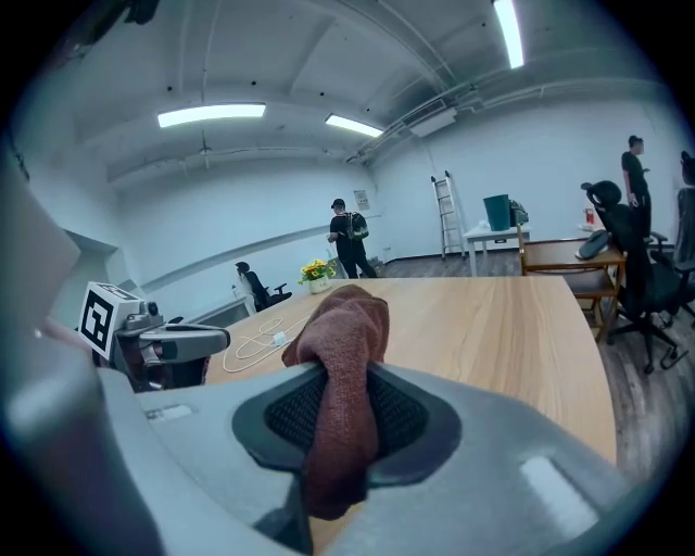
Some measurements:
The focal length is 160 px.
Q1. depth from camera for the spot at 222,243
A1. 2300mm

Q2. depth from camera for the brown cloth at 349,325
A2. 102mm

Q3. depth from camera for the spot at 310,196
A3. 3229mm

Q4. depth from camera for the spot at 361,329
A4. 101mm

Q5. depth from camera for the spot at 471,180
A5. 2601mm

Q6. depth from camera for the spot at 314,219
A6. 3301mm

